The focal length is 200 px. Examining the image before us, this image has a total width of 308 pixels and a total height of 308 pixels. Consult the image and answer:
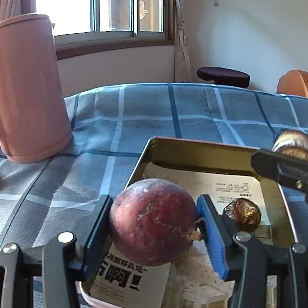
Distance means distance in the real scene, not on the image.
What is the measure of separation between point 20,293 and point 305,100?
613 millimetres

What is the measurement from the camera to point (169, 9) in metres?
1.829

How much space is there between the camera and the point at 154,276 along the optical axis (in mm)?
138

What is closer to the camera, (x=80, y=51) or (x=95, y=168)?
(x=95, y=168)

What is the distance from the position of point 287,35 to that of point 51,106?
8.420 feet

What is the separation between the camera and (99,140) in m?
0.318

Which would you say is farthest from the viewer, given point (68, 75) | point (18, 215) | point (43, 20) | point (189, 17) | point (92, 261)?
point (189, 17)

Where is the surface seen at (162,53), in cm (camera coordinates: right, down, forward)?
(8.6, -108.4, 194.2)

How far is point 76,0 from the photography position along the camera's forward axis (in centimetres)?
95.2

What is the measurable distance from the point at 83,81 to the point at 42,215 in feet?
3.883

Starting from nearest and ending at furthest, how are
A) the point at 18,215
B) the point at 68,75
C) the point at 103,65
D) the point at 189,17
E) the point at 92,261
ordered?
1. the point at 92,261
2. the point at 18,215
3. the point at 68,75
4. the point at 103,65
5. the point at 189,17

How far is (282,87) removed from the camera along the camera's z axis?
155.8cm

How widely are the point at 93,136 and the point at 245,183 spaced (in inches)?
9.94

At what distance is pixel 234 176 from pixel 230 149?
39 mm

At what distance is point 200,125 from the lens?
0.346 metres

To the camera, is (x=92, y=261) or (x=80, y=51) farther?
(x=80, y=51)

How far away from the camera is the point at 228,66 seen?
2.213 m

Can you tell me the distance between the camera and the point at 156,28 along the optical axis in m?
1.934

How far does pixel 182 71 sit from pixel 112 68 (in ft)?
3.811

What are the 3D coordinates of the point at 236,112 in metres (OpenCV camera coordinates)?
(0.171, -0.086, 0.378)

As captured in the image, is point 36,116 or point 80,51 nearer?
point 36,116

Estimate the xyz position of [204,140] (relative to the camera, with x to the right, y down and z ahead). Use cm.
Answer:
(8.5, -2.3, 32.4)

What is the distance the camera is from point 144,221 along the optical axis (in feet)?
0.283
